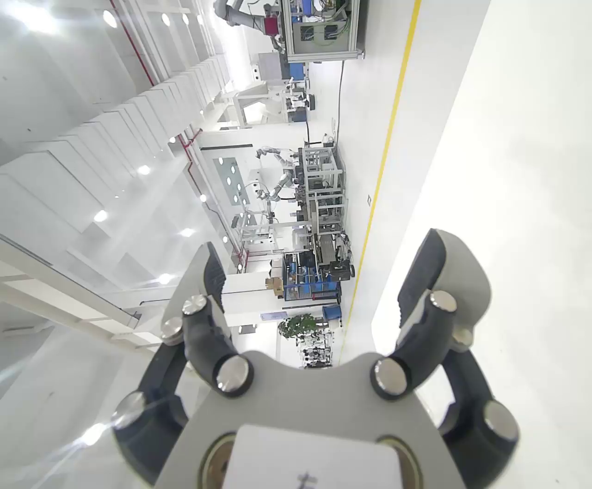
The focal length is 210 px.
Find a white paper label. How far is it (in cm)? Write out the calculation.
Position in the image: (268, 457)
Endpoints: (231, 457), (397, 457)
Size in the image = 397 - 231 = 166 px
Actual size ≈ 3.6 cm
Depth = focal length × actual size / size in the image = 210 × 3.6 / 166 = 4.6 cm
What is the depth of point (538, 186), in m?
0.192
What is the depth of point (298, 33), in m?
2.402
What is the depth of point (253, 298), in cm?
589.4
